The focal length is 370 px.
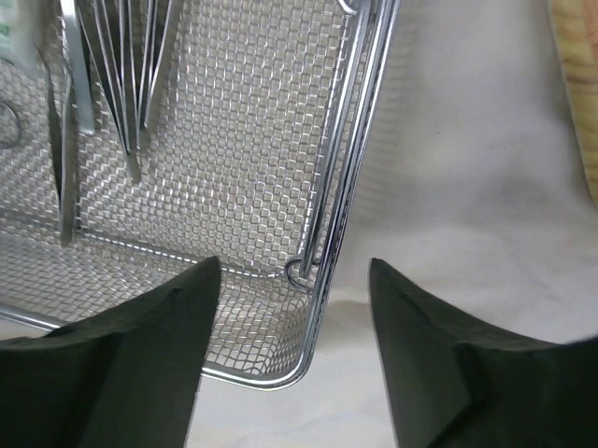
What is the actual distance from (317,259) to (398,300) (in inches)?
4.85

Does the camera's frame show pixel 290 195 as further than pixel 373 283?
Yes

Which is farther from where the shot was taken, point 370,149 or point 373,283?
point 370,149

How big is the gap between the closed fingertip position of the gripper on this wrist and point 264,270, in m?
0.09

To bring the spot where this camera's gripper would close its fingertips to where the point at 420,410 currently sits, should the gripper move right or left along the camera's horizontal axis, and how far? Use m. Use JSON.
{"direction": "right", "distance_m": 0.031}

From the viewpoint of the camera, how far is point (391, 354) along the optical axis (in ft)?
0.36

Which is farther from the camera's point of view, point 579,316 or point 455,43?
point 579,316

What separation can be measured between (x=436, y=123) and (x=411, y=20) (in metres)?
0.05

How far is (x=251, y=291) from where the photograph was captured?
238mm

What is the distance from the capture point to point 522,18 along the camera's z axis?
0.545ft

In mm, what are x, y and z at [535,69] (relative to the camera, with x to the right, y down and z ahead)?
(109, -72, 172)

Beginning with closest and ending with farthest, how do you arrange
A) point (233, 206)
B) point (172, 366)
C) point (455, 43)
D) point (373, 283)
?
1. point (172, 366)
2. point (373, 283)
3. point (455, 43)
4. point (233, 206)

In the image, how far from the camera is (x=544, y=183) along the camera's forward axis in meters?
0.19

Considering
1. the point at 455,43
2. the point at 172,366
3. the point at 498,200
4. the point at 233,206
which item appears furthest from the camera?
the point at 233,206

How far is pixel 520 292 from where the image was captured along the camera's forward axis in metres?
0.21

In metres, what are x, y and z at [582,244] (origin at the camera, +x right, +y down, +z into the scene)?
(0.151, 0.012, 0.198)

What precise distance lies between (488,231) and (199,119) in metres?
0.17

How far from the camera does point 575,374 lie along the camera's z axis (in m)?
0.04

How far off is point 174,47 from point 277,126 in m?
0.07

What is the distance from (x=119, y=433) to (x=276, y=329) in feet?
0.56

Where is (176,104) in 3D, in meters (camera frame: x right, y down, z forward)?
(-0.072, -0.065, 0.202)

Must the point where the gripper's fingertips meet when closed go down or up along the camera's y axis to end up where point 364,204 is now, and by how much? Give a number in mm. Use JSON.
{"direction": "up", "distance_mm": 28}

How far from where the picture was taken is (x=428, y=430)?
7.7cm

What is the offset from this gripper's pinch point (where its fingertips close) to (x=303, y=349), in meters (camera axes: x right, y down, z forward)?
(0.004, 0.041, 0.023)

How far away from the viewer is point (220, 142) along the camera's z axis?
0.678 feet

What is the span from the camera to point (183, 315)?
10.6 centimetres

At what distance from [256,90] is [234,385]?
0.21m
